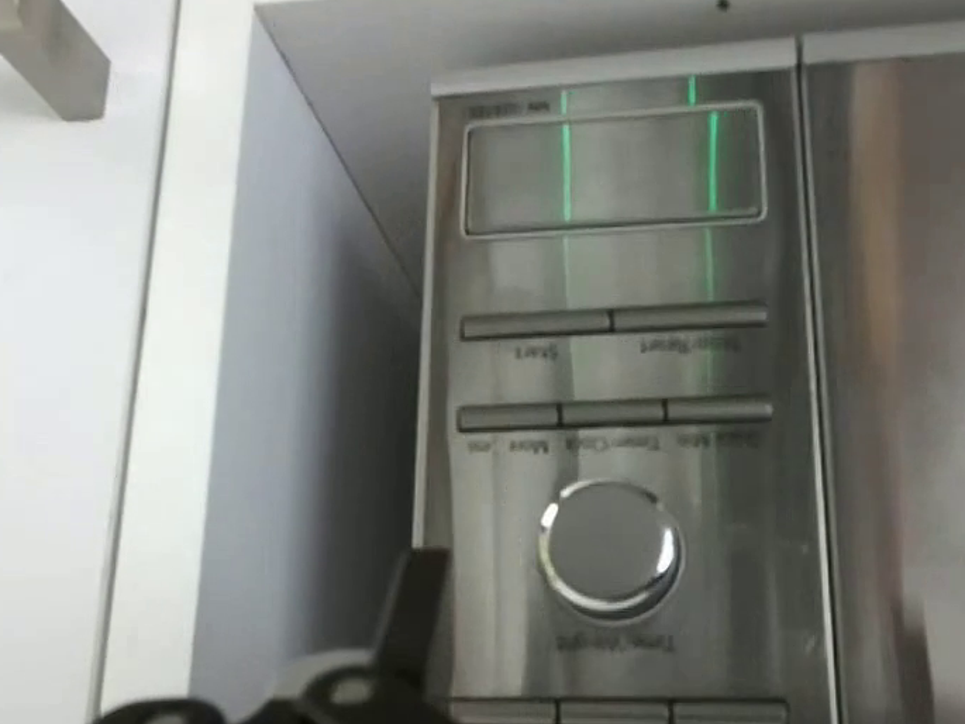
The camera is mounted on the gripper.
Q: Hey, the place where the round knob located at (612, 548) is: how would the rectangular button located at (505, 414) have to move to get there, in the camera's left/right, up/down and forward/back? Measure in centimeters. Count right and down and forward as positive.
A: (2.1, 2.7, -2.3)
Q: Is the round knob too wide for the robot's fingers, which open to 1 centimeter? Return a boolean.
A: True
